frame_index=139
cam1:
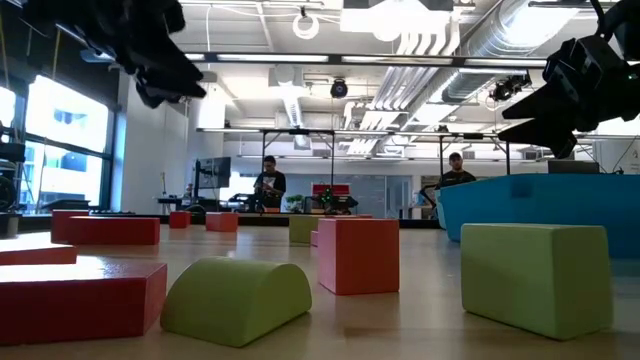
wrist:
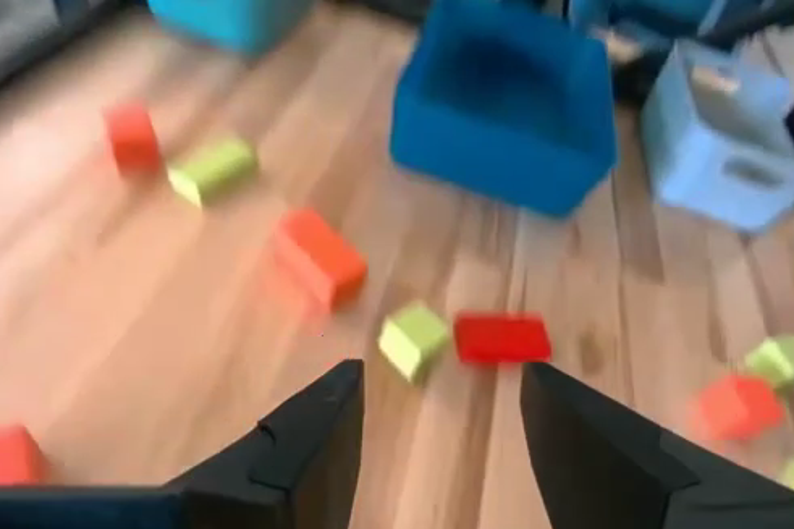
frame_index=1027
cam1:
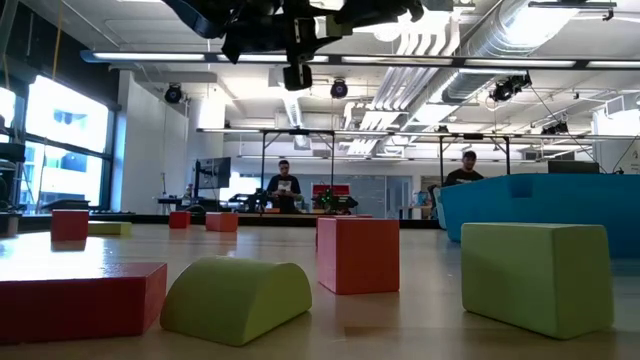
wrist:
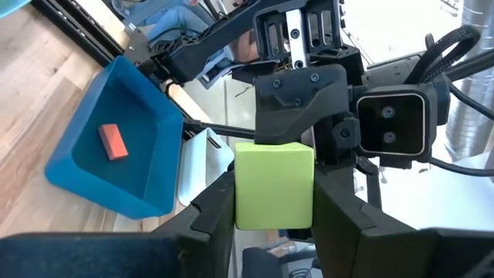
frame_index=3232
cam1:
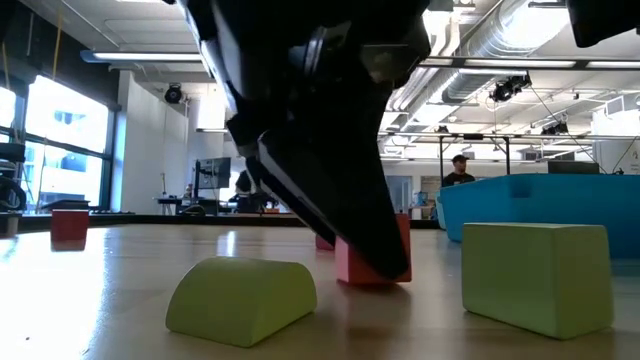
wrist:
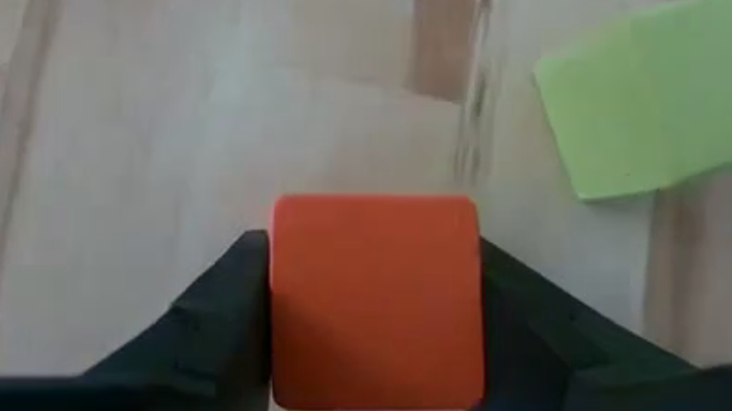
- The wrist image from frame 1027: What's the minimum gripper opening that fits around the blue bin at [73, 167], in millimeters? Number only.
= 187
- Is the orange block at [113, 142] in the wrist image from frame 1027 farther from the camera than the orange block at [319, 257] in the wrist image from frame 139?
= yep
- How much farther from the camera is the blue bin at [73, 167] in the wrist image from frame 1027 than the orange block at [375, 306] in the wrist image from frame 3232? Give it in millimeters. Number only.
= 212
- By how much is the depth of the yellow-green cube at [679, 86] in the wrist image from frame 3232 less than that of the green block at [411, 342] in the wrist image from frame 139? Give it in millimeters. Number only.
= 199
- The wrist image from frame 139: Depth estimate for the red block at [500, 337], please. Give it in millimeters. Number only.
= 339
